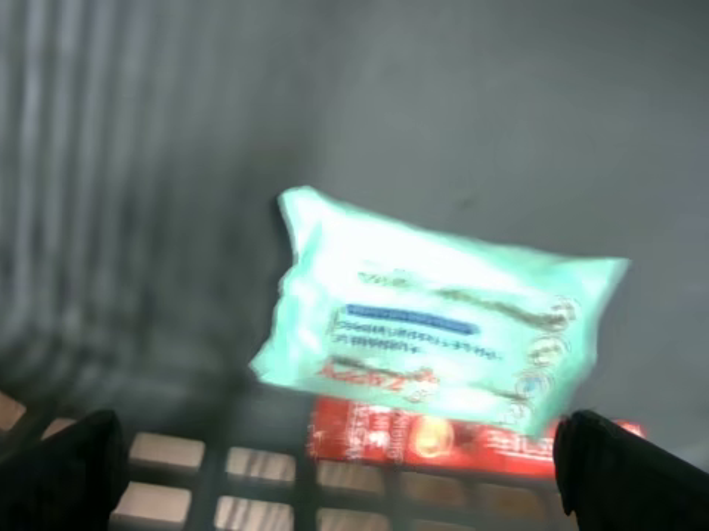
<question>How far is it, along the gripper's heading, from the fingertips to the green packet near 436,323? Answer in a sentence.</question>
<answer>In the pointing direction, the distance still to close between the jaws and the green packet near 436,323 is 7.6 cm.</answer>
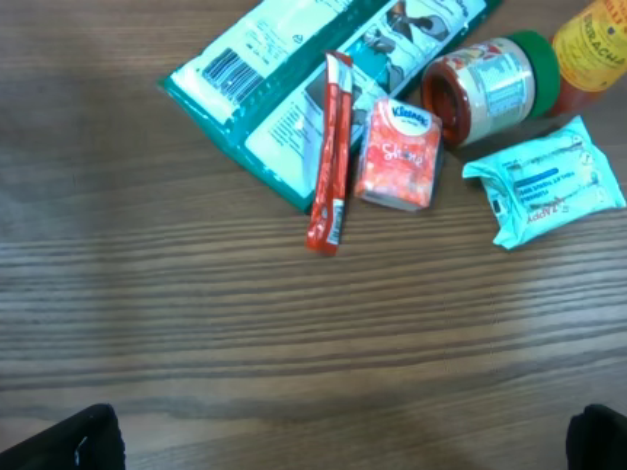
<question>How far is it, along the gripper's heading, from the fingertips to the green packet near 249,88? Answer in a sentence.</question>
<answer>In the pointing direction, the distance still to close between the jaws and the green packet near 249,88 is 29.5 cm.</answer>
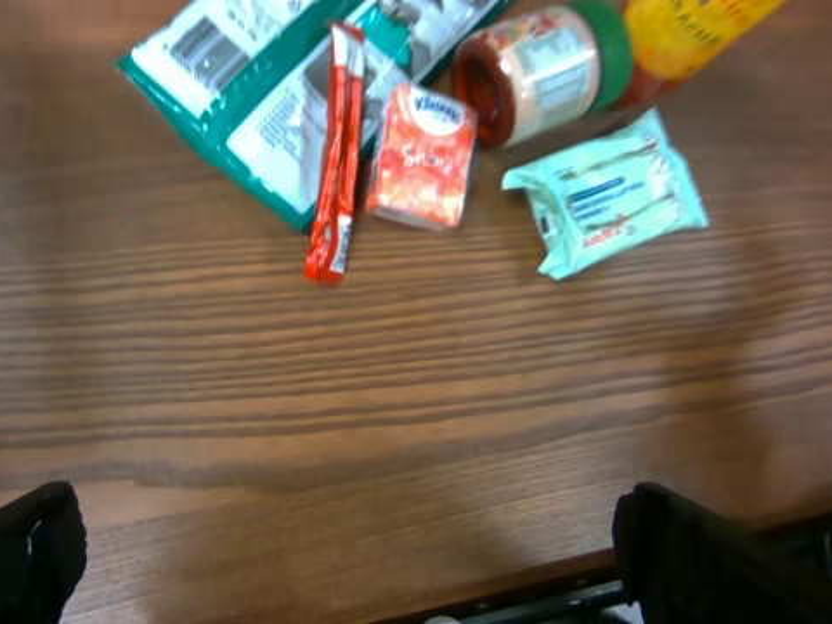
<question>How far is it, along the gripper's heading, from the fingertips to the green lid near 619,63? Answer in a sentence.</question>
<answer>In the pointing direction, the distance still to close between the jaws and the green lid near 619,63 is 27.4 cm.</answer>
